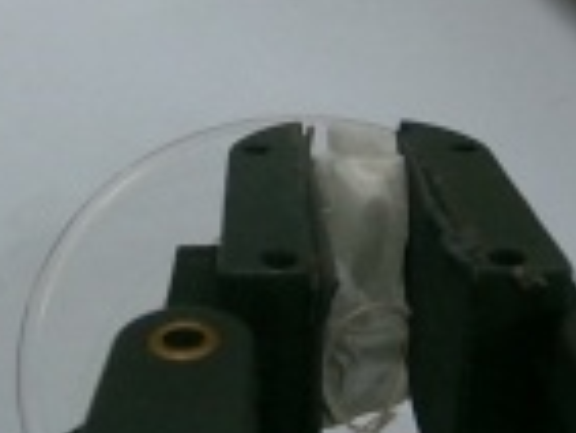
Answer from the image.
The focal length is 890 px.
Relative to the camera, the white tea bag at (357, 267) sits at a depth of 0.10 m.
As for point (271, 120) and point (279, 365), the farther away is point (271, 120).
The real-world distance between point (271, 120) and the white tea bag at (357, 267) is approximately 0.16 m.
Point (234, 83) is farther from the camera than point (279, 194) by 0.17 m.
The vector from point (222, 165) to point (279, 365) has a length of 0.17 m.
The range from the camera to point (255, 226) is 0.09 m.
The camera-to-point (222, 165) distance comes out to 0.24 m.
